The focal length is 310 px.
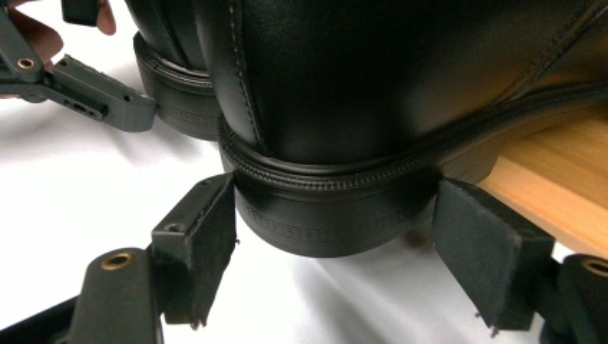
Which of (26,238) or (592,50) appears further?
(26,238)

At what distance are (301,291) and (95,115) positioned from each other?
0.123 metres

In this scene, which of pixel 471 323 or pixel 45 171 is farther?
pixel 45 171

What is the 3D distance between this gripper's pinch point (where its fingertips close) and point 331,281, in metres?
0.051

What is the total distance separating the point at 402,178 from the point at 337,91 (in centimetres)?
2.8

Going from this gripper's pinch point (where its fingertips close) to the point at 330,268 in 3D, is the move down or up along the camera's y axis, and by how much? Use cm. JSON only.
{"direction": "down", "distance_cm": 3.8}

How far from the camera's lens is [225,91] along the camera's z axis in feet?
0.242

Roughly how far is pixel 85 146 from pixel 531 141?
0.917ft

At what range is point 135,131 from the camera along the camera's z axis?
0.153 meters

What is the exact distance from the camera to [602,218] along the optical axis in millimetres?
129

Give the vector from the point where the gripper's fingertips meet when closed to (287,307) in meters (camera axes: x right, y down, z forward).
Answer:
(-0.016, 0.053, 0.025)

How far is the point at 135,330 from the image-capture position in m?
0.045

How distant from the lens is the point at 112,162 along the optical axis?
0.682ft

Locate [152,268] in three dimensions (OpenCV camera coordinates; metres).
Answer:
(-0.029, 0.019, 0.060)

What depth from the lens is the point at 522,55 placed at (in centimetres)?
7.8

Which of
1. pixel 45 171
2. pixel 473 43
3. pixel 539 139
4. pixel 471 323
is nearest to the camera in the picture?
pixel 473 43

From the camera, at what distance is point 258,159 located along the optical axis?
8.4 cm

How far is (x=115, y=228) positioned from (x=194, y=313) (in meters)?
0.138

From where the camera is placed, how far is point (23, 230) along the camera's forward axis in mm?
189

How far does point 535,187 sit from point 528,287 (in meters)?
0.098

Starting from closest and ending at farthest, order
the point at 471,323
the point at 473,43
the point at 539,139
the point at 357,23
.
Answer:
the point at 357,23
the point at 473,43
the point at 471,323
the point at 539,139

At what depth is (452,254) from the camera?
8.5 centimetres

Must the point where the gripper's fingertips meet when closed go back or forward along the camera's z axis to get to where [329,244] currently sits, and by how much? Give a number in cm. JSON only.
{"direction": "back", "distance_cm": 2.1}

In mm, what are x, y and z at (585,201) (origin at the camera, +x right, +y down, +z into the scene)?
(123, 13, 135)

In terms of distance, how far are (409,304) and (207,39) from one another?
0.123 meters

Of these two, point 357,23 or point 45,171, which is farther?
point 45,171

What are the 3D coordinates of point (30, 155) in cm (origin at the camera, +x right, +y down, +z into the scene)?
(-20.1, -1.2, 22.8)
